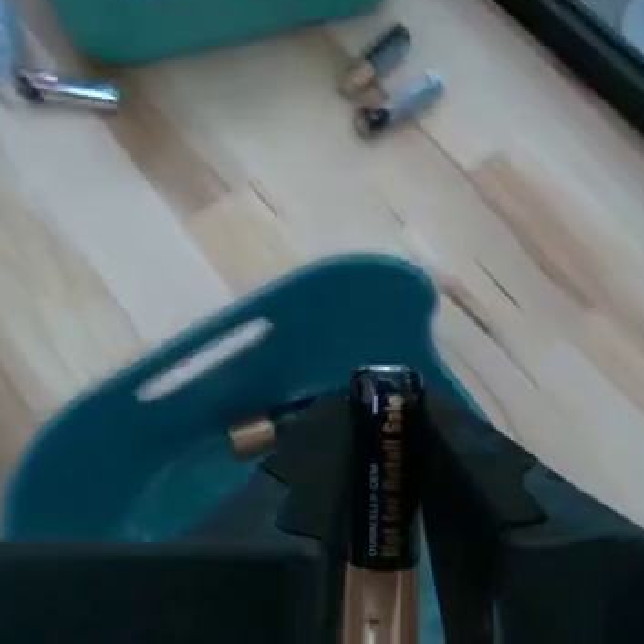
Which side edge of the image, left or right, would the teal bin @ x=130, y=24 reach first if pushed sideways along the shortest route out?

Left

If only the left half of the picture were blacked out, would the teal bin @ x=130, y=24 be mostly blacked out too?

Yes

